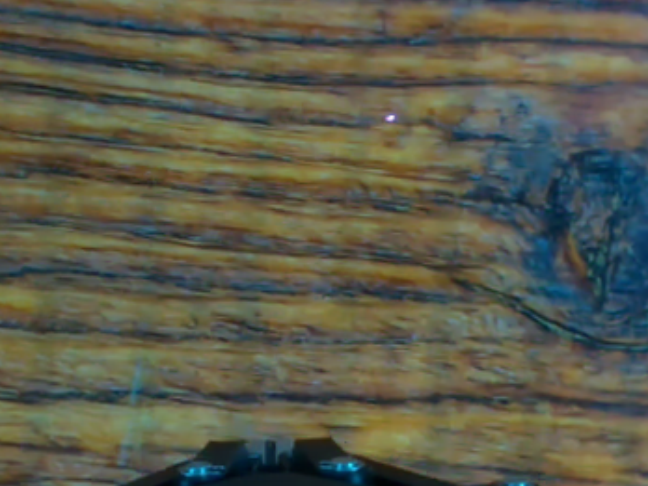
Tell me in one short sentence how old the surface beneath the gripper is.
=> I can't tell the surface's age from this photo.
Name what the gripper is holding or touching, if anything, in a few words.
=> Nothing
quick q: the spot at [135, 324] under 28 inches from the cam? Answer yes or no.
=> yes
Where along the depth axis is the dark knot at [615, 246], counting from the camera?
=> about 14.0 inches
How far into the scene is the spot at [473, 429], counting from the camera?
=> about 13.8 inches
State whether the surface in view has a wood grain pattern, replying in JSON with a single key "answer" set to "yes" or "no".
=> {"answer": "yes"}
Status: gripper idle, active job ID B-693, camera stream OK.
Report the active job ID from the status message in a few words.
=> B-693
